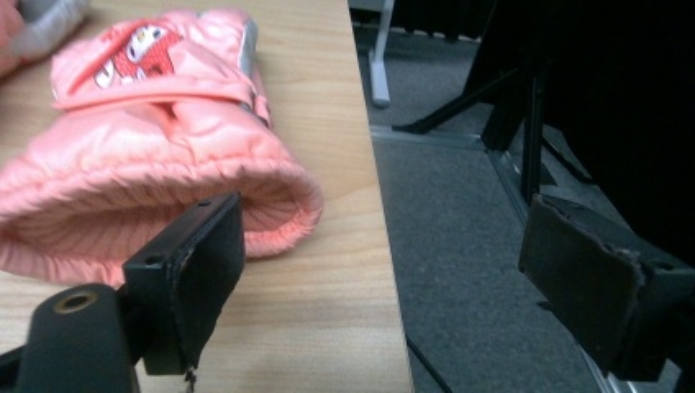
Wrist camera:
The grey floor near (459, 246) vs the pink padded glove near (154, 172): is the first one farther from the camera? Format: JSON
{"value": true}
Which is farther from the spot the photo was taken from, point (499, 77) or point (304, 225)? Format: JSON
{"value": "point (499, 77)"}
the depth at point (338, 100) in inches? Format: JSON
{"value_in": 9.4}
Please report how much more distance separates the camera from point (615, 117) than from point (49, 221). [inches] Format: JSON
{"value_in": 30.8}
camera to point (426, 154) distance pls
[inches] Format: JSON
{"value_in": 49.4}
Work out how far point (90, 267) is from the camera's viewpoint. [inches] Format: JSON
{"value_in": 4.8}
